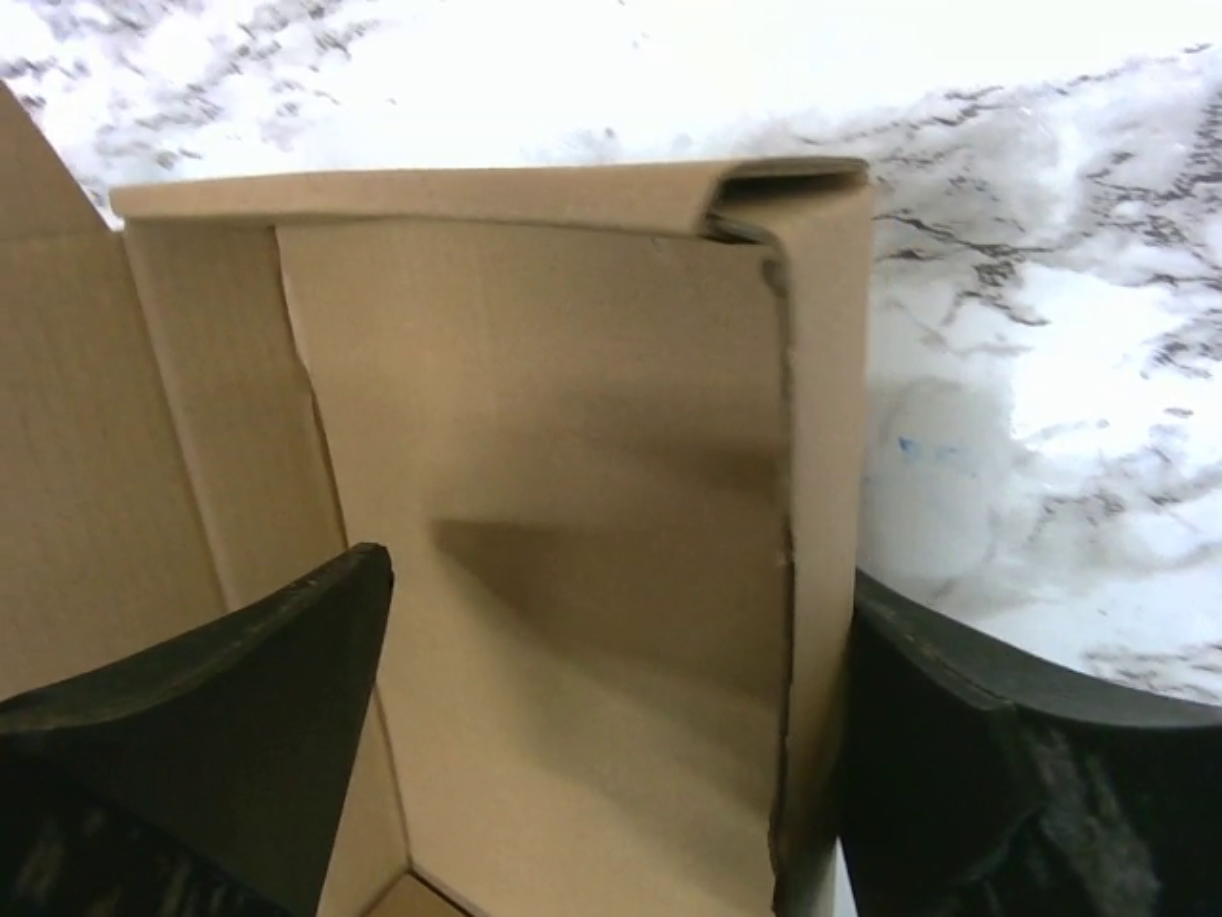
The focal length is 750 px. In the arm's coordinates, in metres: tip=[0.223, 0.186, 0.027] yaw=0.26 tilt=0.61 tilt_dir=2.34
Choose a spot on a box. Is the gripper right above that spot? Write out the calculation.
Box: pixel (575, 386)
Spot straight below the gripper: (585, 561)
Error right in the picture ≈ 0.001 m
Error up in the picture ≈ 0.036 m
Picture right, in the arm's axes = (cos(yaw), sin(yaw)) = (cos(0.26), sin(0.26)) = (0.966, 0.257)
Picture up, in the arm's axes = (-sin(yaw), cos(yaw)) = (-0.257, 0.966)
Move = error right * picture right + error up * picture up = 0.001 * (0.966, 0.257) + 0.036 * (-0.257, 0.966) = (-0.008, 0.035) m
New position = tip + move = (0.223, 0.186) + (-0.008, 0.035) = (0.215, 0.221) m
Distance to move = sqrt((-0.008)^2 + 0.035^2) = 0.036 m
Lined up (within 0.02 m)? 0.036 >= 0.02, so no
